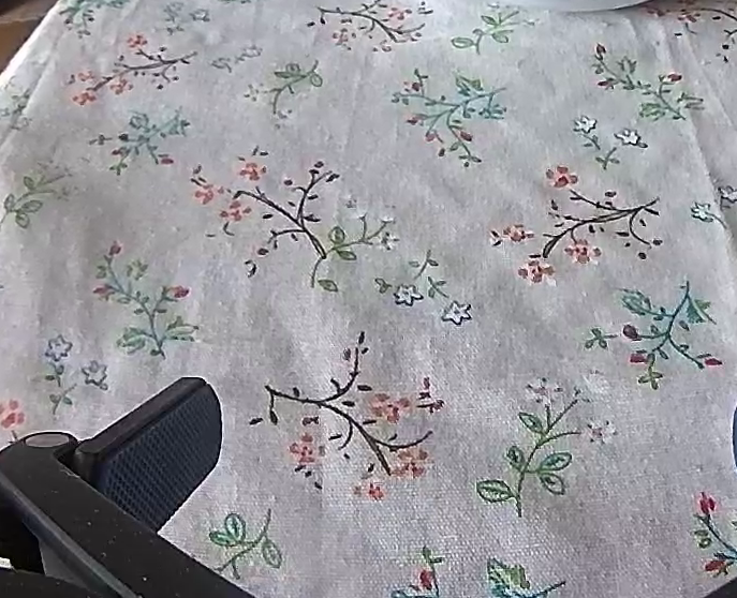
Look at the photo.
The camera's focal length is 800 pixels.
Which of pixel (286, 265) or pixel (39, 504) is the shorter distance from the camera?
pixel (39, 504)
In this picture, how far from the camera is pixel (642, 139), in mm? Roughly is fine.
298 mm
Find a floral cloth and give the pixel.
(485, 183)
